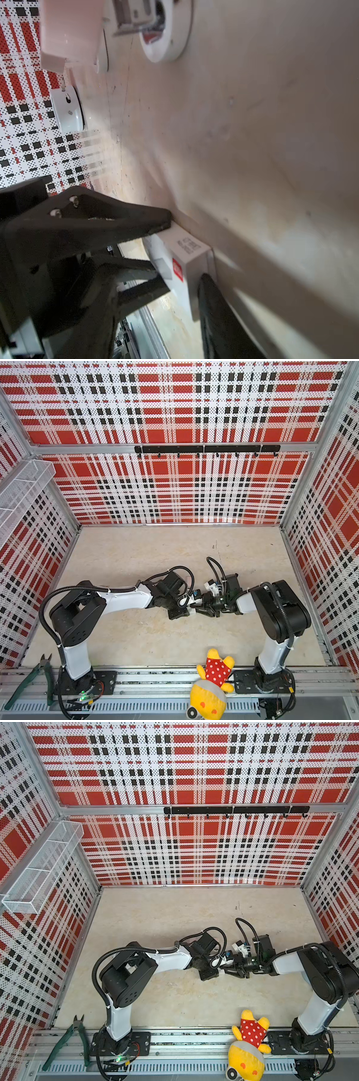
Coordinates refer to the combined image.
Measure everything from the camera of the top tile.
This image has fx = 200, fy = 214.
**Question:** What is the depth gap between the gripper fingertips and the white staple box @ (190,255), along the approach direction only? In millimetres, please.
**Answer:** Still 5 millimetres.

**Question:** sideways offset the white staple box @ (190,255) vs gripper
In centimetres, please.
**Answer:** Close to 1.7 centimetres to the right.

